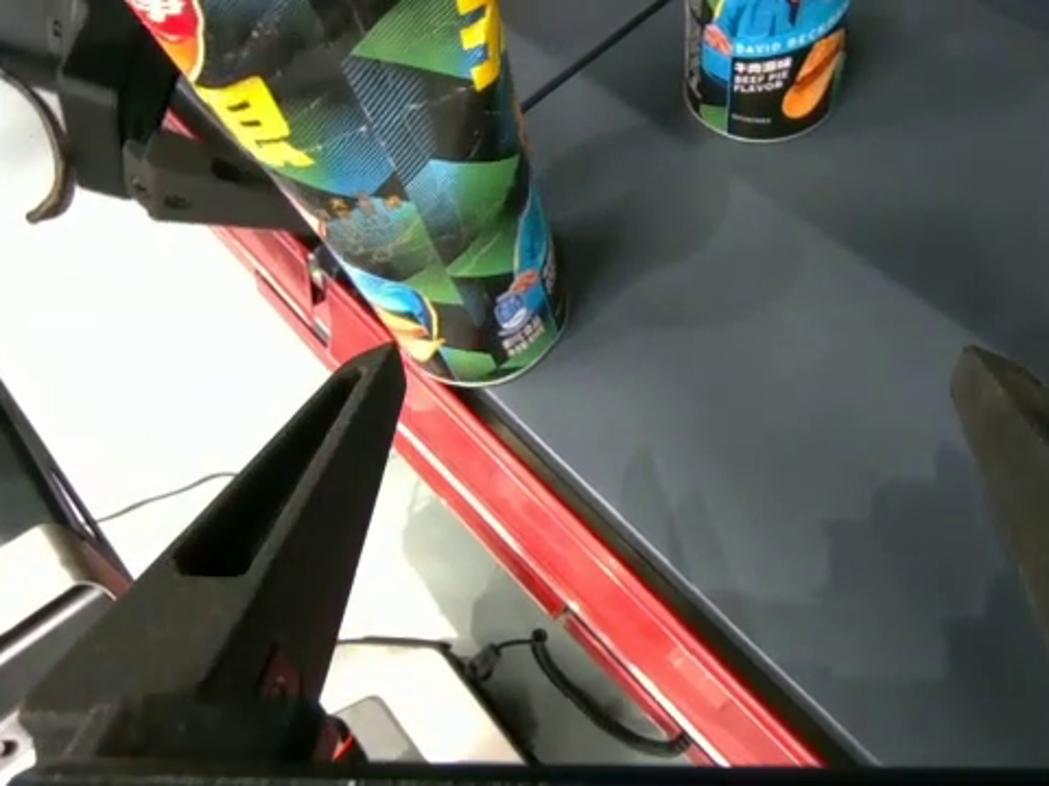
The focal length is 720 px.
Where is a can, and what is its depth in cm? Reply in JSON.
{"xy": [765, 44], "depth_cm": 25.4}
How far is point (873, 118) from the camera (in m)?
0.296
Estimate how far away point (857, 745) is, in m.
0.203
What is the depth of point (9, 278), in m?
1.471
